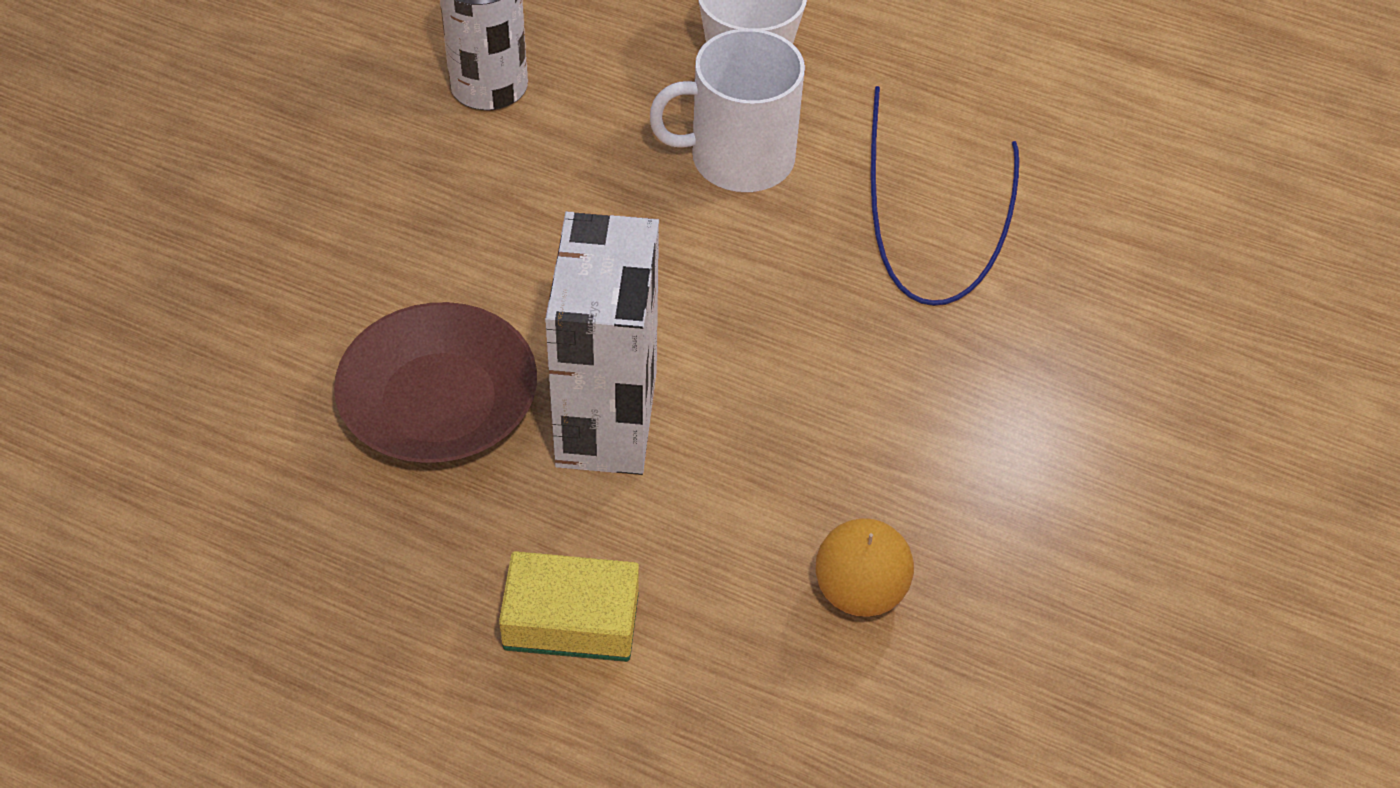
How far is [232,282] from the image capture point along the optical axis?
4.331 ft

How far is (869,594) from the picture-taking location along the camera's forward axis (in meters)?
1.119

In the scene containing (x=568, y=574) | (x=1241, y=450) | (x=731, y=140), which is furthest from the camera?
(x=731, y=140)

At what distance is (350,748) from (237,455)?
250mm

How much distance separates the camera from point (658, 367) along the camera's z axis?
128.3cm

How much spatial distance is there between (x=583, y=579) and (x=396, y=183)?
428 mm

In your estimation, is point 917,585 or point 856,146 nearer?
point 917,585

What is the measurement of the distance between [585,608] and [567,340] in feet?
0.573

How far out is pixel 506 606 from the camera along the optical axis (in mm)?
1113

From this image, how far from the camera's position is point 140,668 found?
3.677 ft

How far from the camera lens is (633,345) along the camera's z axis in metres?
1.105

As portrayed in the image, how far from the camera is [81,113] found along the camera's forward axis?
1425mm

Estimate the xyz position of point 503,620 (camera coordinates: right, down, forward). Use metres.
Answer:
(-0.127, 0.147, 1.106)

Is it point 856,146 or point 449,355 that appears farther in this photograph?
point 856,146

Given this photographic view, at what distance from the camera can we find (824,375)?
1283mm

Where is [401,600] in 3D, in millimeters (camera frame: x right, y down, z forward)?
(-202, 140, 1157)

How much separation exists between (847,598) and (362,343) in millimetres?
409
